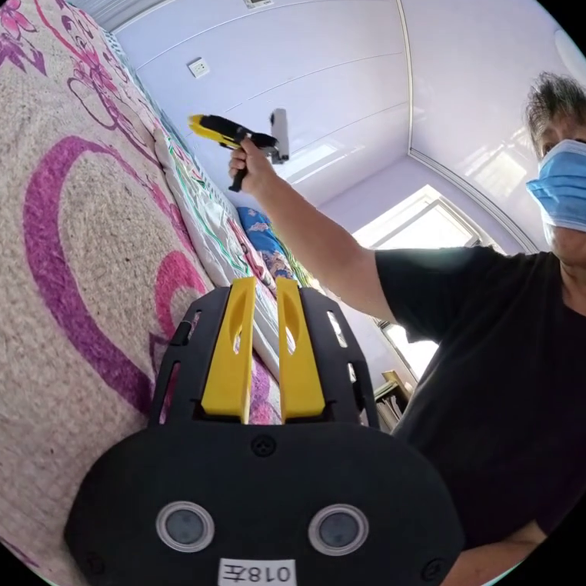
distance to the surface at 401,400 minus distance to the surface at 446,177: -1.2 m
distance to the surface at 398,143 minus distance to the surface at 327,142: 0.4 m
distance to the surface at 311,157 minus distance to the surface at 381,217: -0.4 m
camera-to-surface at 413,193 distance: 2.6 m
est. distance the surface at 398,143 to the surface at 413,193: 0.8 m
